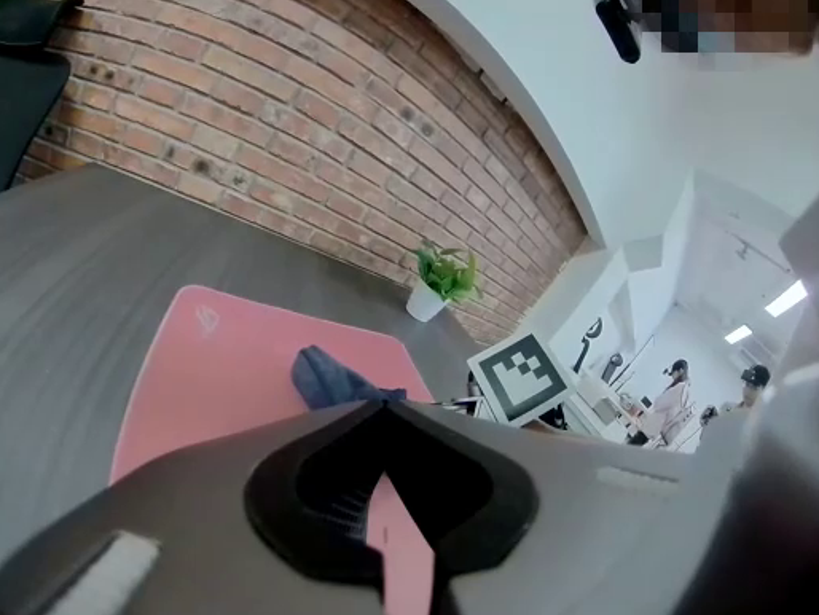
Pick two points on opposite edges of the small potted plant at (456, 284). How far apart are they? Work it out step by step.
Real size ~ 15.5 cm
Opposite edges: (420, 280), (478, 288)
Apparent size = sqrt((478 - 420)**2 + (288 - 280)**2) = 59 px
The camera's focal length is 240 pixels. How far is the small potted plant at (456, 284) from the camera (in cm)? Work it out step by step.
Distance = focal length * real size / apparent size = 240 * 15.5 / 59 = 63.1 cm
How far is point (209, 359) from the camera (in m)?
0.226
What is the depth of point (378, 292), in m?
0.657
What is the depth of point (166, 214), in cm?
37.5
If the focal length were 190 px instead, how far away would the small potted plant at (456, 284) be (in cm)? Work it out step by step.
Distance = focal length * real size / apparent size = 190 * 15.5 / 59 = 49.9 cm
